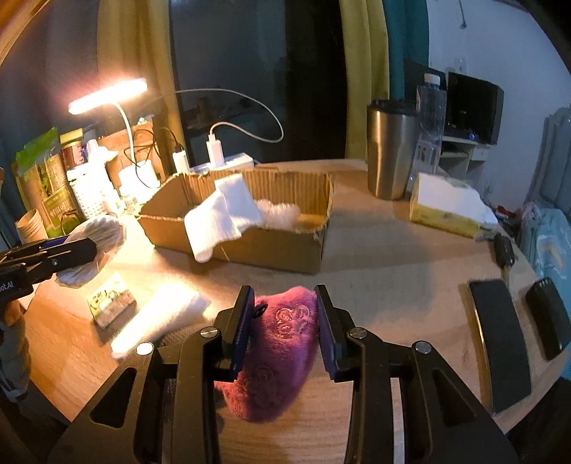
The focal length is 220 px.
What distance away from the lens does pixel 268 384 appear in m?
0.08

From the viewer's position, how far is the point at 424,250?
250mm

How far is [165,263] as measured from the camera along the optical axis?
0.911ft

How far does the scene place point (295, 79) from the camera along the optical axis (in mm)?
747

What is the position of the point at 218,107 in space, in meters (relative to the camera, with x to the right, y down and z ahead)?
(-0.206, -0.406, 0.608)

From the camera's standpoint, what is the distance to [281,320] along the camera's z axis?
0.10 meters

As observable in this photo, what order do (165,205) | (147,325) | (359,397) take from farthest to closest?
1. (165,205)
2. (147,325)
3. (359,397)

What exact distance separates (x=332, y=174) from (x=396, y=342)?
1.173 ft

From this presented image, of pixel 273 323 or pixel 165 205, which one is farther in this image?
pixel 165 205

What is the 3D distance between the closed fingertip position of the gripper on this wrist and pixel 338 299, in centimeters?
10.7

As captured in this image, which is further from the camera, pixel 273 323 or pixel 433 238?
pixel 433 238

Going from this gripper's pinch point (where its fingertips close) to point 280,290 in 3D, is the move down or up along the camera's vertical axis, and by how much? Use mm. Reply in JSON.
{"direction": "down", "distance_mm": 25}

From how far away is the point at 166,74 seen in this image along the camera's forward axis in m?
0.41

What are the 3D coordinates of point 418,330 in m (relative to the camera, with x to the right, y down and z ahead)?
(0.134, 0.095, 0.170)

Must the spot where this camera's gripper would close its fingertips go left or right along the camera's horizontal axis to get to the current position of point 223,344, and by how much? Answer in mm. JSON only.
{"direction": "left", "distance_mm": 23}

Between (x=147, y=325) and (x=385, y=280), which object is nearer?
(x=147, y=325)

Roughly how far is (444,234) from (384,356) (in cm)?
29.6

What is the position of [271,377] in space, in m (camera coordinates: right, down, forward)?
(-0.005, 0.064, 0.083)

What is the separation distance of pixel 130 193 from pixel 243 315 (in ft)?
1.39

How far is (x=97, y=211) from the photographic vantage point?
37.9cm

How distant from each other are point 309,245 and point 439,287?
0.539 ft

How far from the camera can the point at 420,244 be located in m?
0.26

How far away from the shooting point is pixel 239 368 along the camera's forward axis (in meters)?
0.07

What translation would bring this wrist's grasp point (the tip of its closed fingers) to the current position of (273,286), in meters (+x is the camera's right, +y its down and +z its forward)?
(-0.010, 0.022, 0.107)

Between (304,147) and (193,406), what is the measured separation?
98.0 centimetres

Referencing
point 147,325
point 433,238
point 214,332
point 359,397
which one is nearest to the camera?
point 359,397

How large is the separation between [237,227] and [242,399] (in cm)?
14.6
